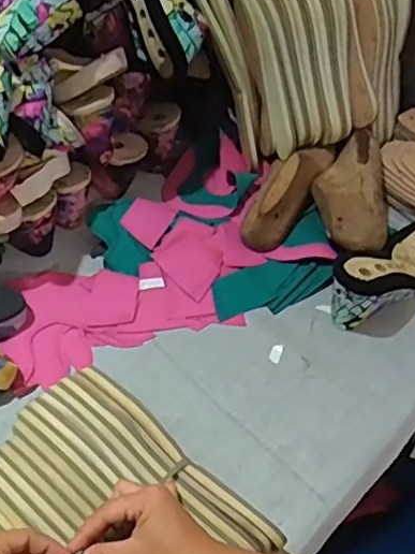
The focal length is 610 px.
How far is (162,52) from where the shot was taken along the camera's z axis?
0.758 metres

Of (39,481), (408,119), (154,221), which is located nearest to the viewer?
(39,481)

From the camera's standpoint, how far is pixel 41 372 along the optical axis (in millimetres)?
652

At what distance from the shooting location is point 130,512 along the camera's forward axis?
1.442 ft

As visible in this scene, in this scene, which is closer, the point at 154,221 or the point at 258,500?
the point at 258,500

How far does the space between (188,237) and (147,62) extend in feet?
0.746

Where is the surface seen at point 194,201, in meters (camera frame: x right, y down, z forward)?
(-0.018, -0.101, 0.841)

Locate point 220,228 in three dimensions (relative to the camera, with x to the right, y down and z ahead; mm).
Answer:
(16, -61, 790)

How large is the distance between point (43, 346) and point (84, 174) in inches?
8.45

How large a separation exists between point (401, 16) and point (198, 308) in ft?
1.558

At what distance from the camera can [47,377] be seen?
652 millimetres

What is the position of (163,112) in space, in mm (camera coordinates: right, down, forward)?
(-58, -213, 822)

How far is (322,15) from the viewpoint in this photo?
0.788m

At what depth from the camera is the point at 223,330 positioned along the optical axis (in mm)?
718

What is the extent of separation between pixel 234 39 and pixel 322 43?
117mm

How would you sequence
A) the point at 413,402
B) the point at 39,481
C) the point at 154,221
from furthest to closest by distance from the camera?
the point at 154,221 > the point at 413,402 > the point at 39,481

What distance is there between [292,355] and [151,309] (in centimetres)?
17.0

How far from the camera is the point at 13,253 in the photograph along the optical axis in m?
0.772

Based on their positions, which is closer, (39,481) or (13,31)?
(39,481)

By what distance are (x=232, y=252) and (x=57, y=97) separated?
0.891 ft

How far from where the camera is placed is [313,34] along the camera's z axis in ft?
2.611

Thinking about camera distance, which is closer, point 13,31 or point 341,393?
point 13,31

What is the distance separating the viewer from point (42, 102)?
0.629 metres
